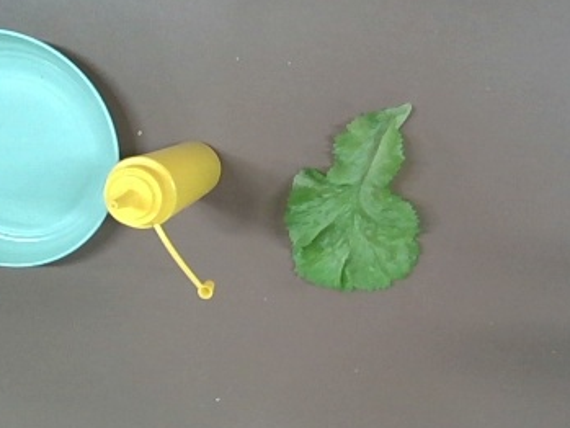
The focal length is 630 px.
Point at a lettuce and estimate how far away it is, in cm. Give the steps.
Pixel: (355, 211)
Edge pixels: (344, 126), (357, 289)
Size in the image = sqrt((357 - 344)**2 + (289 - 126)**2) = 164 px
Real size ~ 14.3 cm
Depth = focal length * real size / size in the image = 630 * 14.3 / 164 = 54.9 cm
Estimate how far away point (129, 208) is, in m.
0.40
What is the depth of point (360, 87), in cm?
52.5
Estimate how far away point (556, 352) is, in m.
0.57
